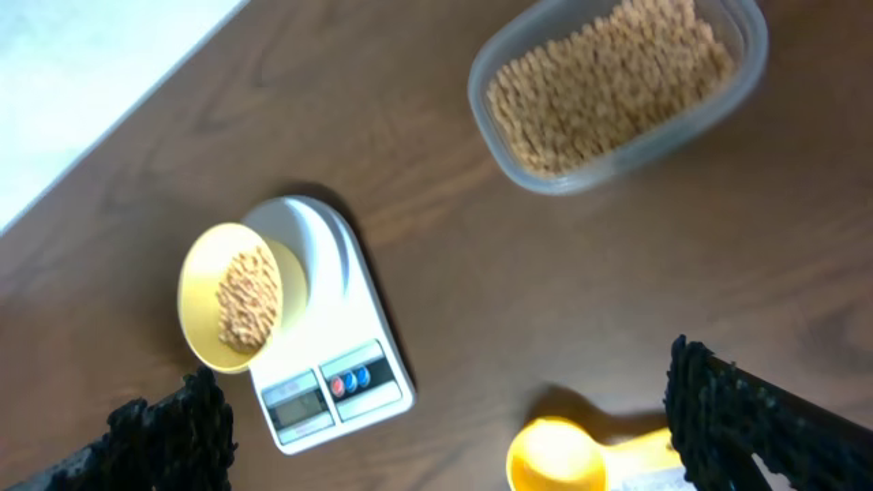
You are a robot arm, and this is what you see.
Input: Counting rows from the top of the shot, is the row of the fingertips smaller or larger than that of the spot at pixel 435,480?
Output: smaller
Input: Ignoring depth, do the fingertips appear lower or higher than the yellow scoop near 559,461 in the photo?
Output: higher
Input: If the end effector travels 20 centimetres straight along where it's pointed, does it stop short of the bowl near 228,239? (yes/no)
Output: yes
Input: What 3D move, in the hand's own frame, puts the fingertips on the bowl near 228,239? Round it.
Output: left 18 centimetres, then down 9 centimetres, then forward 28 centimetres
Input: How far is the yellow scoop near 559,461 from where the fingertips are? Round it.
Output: roughly 25 centimetres
